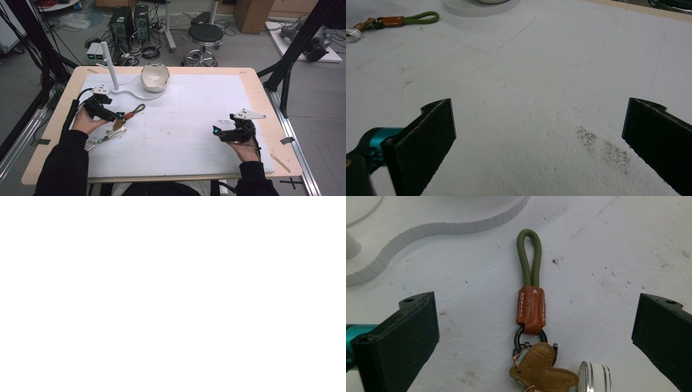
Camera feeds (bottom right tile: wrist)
viewer distance to the brown leather charm seen at <542, 370> - 14.7 centimetres
Euclidean the keychain seen at <531, 313>–the brown leather charm seen at <542, 370> - 4.3 centimetres
distance from camera to the keychain seen at <531, 313> - 16.3 centimetres
point <484, 342> depth - 16.3 centimetres
